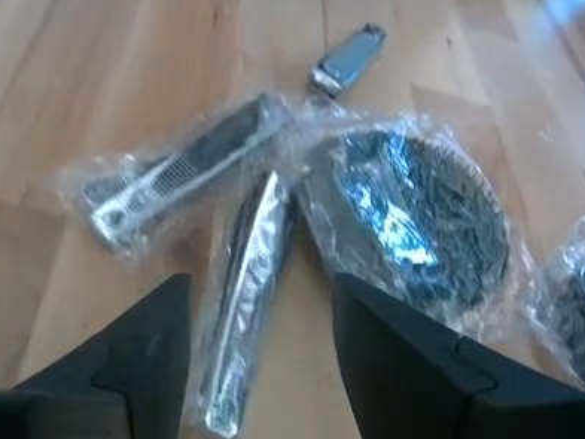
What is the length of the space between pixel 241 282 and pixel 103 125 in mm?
74

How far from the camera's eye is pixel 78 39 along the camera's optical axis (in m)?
0.176

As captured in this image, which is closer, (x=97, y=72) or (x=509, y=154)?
(x=97, y=72)

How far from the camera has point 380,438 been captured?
0.085m

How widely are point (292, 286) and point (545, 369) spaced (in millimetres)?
90

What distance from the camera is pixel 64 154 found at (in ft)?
0.478

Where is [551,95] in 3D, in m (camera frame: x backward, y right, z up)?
(-0.287, 0.142, 0.069)

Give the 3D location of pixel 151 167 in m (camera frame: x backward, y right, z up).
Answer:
(-0.150, -0.045, 0.017)

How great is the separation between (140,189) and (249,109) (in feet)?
0.164

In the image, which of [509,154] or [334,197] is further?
[509,154]

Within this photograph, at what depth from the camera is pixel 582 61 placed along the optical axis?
32.9 cm

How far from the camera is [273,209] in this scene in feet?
0.498

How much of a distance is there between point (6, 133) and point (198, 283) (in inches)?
3.07

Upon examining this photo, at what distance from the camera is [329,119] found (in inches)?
7.62

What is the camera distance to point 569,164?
0.253m

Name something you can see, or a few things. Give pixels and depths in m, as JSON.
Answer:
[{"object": "slim silvery tube", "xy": [244, 296], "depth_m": 0.134}]

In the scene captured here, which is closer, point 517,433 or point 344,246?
point 517,433

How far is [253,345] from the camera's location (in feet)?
0.421
